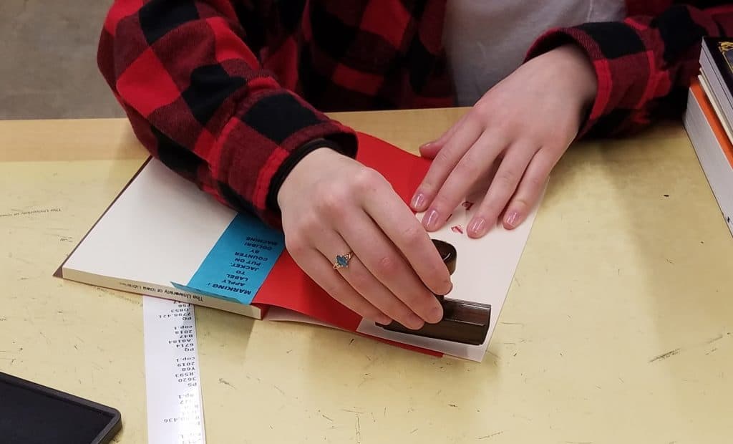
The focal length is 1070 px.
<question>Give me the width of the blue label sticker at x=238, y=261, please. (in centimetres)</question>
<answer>That'd be about 4.2 cm.</answer>
